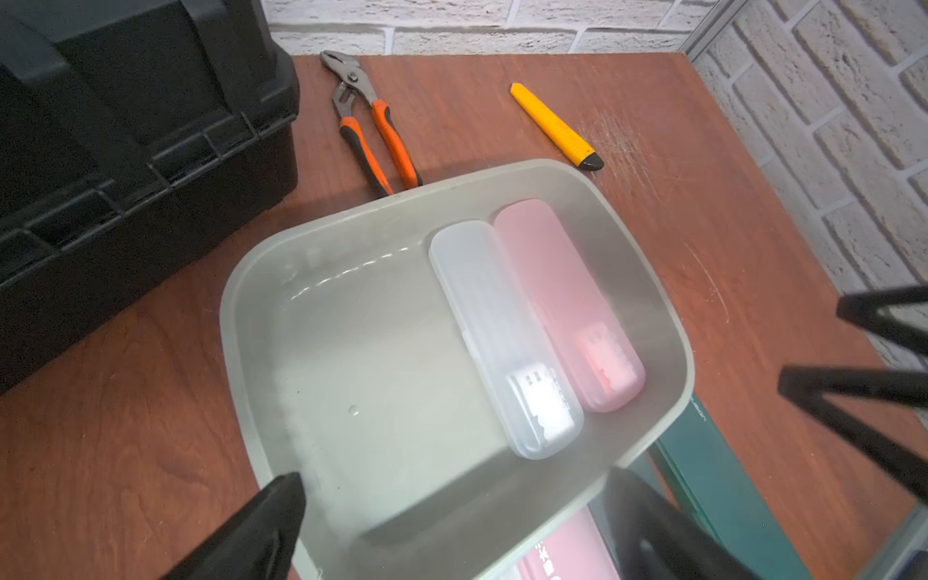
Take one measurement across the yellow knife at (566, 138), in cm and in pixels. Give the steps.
True size ≈ 15.8 cm
Edge pixels: (512, 84), (597, 169)
Size in the image = sqrt((597 - 512)^2 + (169 - 84)^2) = 120 px
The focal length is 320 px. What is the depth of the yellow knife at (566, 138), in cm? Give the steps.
Depth = focal length * true size / size in the image = 320 * 15.8 / 120 = 42.1 cm
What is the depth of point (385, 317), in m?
0.291
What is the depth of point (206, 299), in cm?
26.4
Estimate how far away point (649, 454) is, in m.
0.310
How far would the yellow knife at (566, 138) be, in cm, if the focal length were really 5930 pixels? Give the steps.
Depth = focal length * true size / size in the image = 5930 * 15.8 / 120 = 780.8 cm
